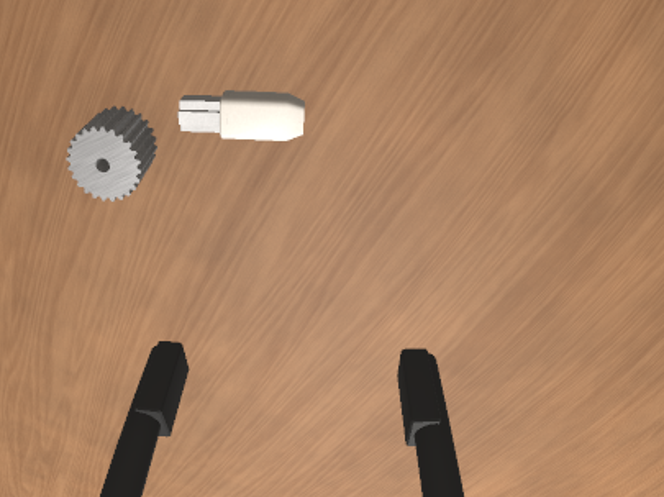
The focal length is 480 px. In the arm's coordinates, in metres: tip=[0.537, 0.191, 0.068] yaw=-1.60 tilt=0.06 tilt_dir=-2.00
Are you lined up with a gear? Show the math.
Gear: pixel (115, 145)
Spot straight below the gripper: (294, 209)
Offset right in the image ≈ -0.061 m
Offset up in the image ≈ 0.039 m
Image right, in the arm's axes = (cos(yaw), sin(yaw)) = (cos(-1.60), sin(-1.60)) = (-0.029, -1.000)
Image up, in the arm's axes = (-sin(yaw), cos(yaw)) = (1.000, -0.029)
Move = offset right × image right + offset up × image up = -0.061 × (-0.029, -1.000) + 0.039 × (1.000, -0.029) = (0.041, 0.060) m
New position = tip + move = (0.537, 0.191) + (0.041, 0.060) = (0.578, 0.251) m
Length of the move = √(0.041² + 0.060²) = 0.073 m
Lined up (within 0.02 m)? 0.073 ≥ 0.02, so no
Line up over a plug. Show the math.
Plug: pixel (243, 115)
Spot straight below the gripper: (294, 209)
Offset right in the image ≈ -0.017 m
Offset up in the image ≈ 0.045 m
Image right, in the arm's axes = (cos(yaw), sin(yaw)) = (cos(-1.60), sin(-1.60)) = (-0.029, -1.000)
Image up, in the arm's axes = (-sin(yaw), cos(yaw)) = (1.000, -0.029)
Move = offset right × image right + offset up × image up = -0.017 × (-0.029, -1.000) + 0.045 × (1.000, -0.029) = (0.045, 0.016) m
New position = tip + move = (0.537, 0.191) + (0.045, 0.016) = (0.582, 0.207) m
Length of the move = √(0.045² + 0.016²) = 0.048 m
Already lined up (within 0.02 m)? 0.048 ≥ 0.02, so no
